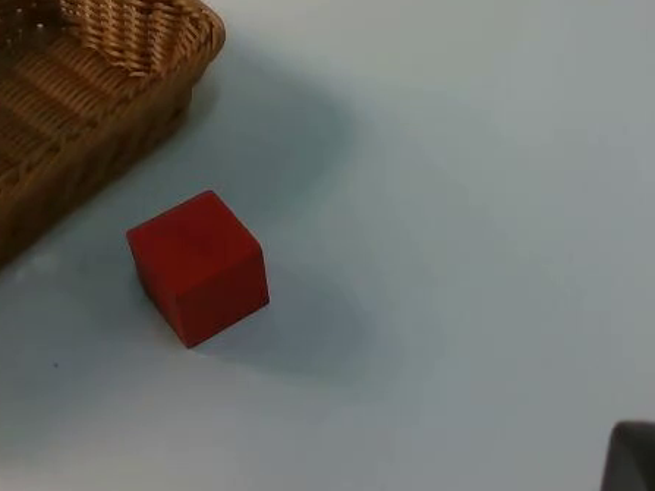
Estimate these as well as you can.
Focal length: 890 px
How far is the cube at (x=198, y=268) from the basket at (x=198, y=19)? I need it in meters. It comes to 0.176 meters.
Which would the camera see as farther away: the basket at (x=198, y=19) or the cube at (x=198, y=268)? I think the basket.
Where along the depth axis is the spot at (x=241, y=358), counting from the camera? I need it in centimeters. 44.7 centimeters.
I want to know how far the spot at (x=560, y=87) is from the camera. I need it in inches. The spot at (x=560, y=87) sits about 22.6 inches away.
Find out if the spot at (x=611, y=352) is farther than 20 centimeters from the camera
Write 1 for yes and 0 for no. 1
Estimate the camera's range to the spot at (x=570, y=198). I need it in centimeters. Maybe 51.2 centimeters.
